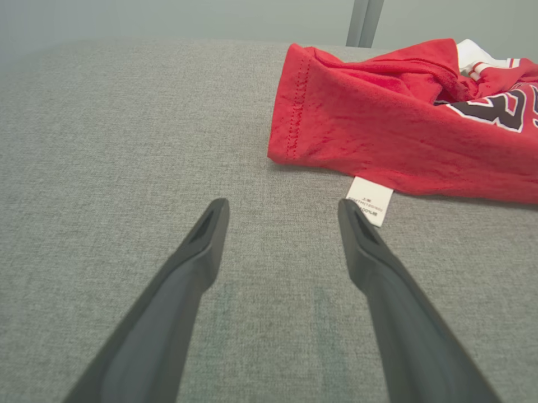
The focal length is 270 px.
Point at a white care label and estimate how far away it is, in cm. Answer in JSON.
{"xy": [368, 193], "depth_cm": 17.6}
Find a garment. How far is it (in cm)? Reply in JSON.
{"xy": [505, 133], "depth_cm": 14.9}
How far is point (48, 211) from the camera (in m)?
0.160
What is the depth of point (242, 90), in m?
0.258
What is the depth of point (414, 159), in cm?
16.5
